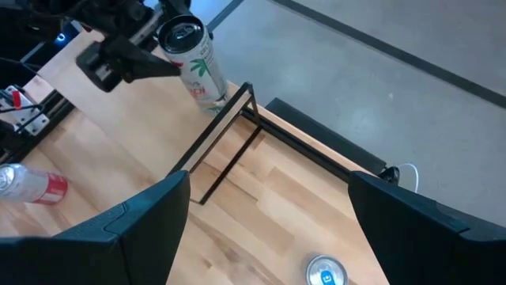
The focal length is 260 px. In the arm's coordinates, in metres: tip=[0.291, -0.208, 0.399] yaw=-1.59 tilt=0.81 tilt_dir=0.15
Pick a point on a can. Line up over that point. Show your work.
Can: pixel (194, 58)
Spot straight below the gripper: (297, 244)
Offset right in the picture ≈ -0.105 m
Offset up in the picture ≈ 0.193 m
Picture right, in the arm's axes = (cos(yaw), sin(yaw)) = (cos(-1.59), sin(-1.59)) = (-0.019, -1.000)
Picture up, in the arm's axes = (-sin(yaw), cos(yaw)) = (1.000, -0.019)
Move = offset right · picture right + offset up · picture up = -0.105 · (-0.019, -1.000) + 0.193 · (1.000, -0.019) = (0.195, 0.101) m
New position = tip + move = (0.291, -0.208) + (0.195, 0.101) = (0.486, -0.107) m
Length of the move = √(0.195² + 0.101²) = 0.220 m
Lined up before moving (within 0.02 m)? 0.220 ≥ 0.02, so no
